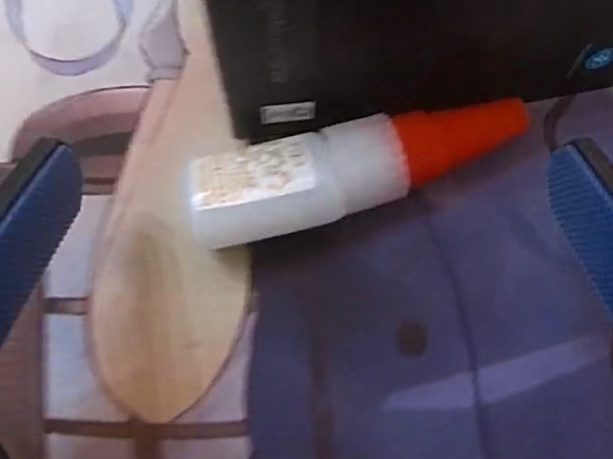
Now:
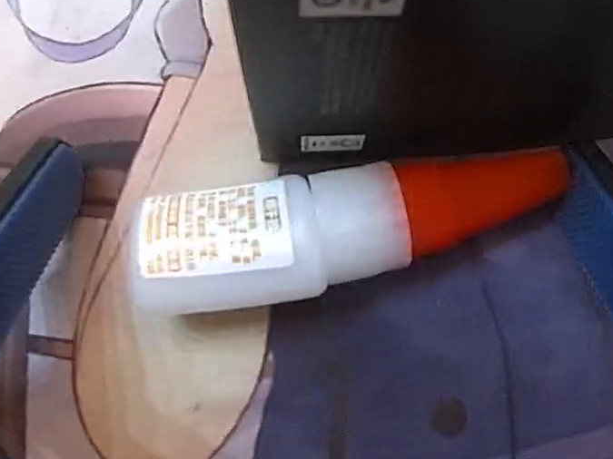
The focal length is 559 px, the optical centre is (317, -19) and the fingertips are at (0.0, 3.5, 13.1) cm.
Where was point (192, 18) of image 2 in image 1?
[170, 34]
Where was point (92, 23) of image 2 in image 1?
[87, 43]
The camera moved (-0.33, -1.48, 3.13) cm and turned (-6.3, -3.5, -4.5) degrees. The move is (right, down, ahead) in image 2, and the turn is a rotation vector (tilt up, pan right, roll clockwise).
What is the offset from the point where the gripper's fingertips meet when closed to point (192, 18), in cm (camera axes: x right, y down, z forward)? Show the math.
In image 1: (170, 34)
Lens distortion: small
Corrected for the turn = (170, 34) rotated by (6.3, 3.5, 4.5) degrees = (205, -38)
Disparity in y = -38 - 18 = -56 px
Pixels from centre = -38 - (-19) = -19 px
Depth = (focal length × move down - pixels from centre × move ahead) / disparity = (559 × (-1.48) - (-19) × 3.13) / (-56) = (-827.32 - (-59.47)) / (-56) = -767.85 / (-56) = 13.7 cm
Right of the camera = (x - centre x) × depth / focal length = (192 - 317) × 13.7 / 559 = -3.1 cm
Down from the camera = (y - centre y) × depth / focal length = (18 - (-19)) × 13.7 / 559 = 0.9 cm
From the fingertips = (right, down, depth) - fingertips = (-3.1, 0.9, 13.7) - (0.0, 3.5, 13.1) = (-3.1, -2.6, 0.6) cm
If I closed now, would that point be between the fingertips? no
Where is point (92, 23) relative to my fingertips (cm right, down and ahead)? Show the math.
In image 1: (87, 43)
Lens distortion: large, but it mostly cancels out here
Corrected for the turn = (87, 43) rotated by (6.3, 3.5, 4.5) degrees = (125, -36)
Disparity in y = -36 - 23 = -59 px
Pixels from centre = -36 - (-19) = -17 px
Depth = (focal length × move down - pixels from centre × move ahead) / disparity = (559 × (-1.48) - (-17) × 3.13) / (-59) = (-827.32 - (-53.21)) / (-59) = -774.11 / (-59) = 13.1 cm
Right of the camera ≈ -5.6 cm
Down from the camera ≈ 1.0 cm
From the fingertips = (right, down, depth) - fingertips = (-5.6, 1.0, 13.1) - (0.0, 3.5, 13.1) = (-5.6, -2.5, 0.0) cm
If I closed now, would that point be between the fingertips? no
